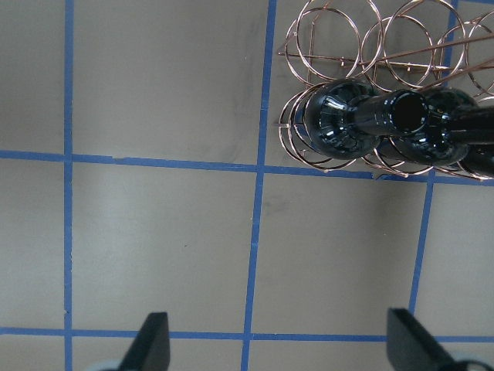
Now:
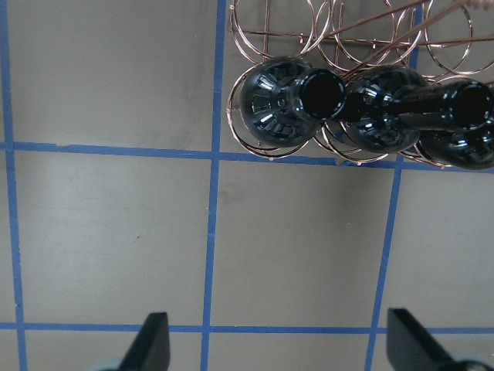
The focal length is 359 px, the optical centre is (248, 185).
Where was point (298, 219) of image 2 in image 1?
[336, 230]
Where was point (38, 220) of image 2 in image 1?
[92, 229]
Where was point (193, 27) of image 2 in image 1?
[244, 50]
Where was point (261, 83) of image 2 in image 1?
[328, 103]
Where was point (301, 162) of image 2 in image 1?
[340, 176]
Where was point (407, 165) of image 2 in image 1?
[439, 179]
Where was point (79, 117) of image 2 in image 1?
[136, 131]
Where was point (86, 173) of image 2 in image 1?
[139, 184]
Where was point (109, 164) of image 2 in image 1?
[161, 176]
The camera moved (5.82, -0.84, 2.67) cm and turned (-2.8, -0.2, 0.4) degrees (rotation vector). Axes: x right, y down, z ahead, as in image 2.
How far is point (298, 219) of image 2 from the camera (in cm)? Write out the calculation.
In image 1: (336, 230)
Lens distortion: small
Corrected for the turn = (336, 230) rotated by (2.8, 0.2, -0.4) degrees = (337, 212)
Disparity in x = 337 - 298 = 39 px
Pixels from centre = 337 - 248 = 89 px
Depth = (focal length * move right - pixels from centre * move ahead) / disparity = (359 * 5.82 - 89 * 2.67) / 39 = (2089.38 - 237.63) / 39 = 1851.75 / 39 = 47.5 cm
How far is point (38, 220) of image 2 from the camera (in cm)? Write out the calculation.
In image 1: (92, 229)
Lens distortion: small
Corrected for the turn = (92, 229) rotated by (2.8, 0.2, -0.4) degrees = (94, 212)
Disparity in x = 94 - 38 = 56 px
Pixels from centre = 94 - 248 = -154 px
Depth = (focal length * move right - pixels from centre * move ahead) / disparity = (359 * 5.82 - (-154) * 2.67) / 56 = (2089.38 - (-411.18)) / 56 = 2500.56 / 56 = 44.7 cm
